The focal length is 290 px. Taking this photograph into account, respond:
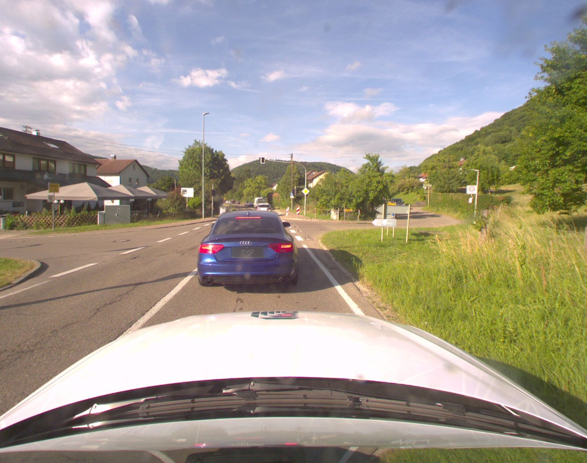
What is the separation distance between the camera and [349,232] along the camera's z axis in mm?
13919

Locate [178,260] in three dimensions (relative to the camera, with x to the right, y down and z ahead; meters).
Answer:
(-3.21, 0.77, 7.85)

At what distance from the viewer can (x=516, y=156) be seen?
13479mm

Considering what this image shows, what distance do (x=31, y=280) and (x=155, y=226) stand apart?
49.3 feet

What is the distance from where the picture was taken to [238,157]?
46810mm

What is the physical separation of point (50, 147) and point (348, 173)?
35.8m

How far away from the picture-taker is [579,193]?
11.6m

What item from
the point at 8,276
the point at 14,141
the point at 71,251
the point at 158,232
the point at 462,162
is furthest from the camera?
the point at 462,162

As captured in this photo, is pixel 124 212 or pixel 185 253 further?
pixel 124 212

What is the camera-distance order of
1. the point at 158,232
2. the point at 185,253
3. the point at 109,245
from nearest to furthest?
the point at 185,253 → the point at 109,245 → the point at 158,232

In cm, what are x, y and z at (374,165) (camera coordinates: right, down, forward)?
(772, -644, 2825)

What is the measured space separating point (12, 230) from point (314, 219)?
78.1 ft

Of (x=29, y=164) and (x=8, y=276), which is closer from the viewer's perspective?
(x=8, y=276)

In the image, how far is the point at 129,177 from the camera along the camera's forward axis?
4852cm

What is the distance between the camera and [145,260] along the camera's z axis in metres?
7.84

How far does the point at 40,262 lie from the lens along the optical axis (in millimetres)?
8033

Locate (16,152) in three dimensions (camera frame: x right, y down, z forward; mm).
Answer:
(-27428, -7665, 25785)

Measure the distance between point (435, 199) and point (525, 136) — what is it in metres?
32.5

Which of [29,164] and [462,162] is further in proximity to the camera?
[462,162]

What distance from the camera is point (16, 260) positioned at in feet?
26.4

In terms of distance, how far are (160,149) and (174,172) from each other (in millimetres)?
31765

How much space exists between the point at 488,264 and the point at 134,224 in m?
21.8

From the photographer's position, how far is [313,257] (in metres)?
8.18
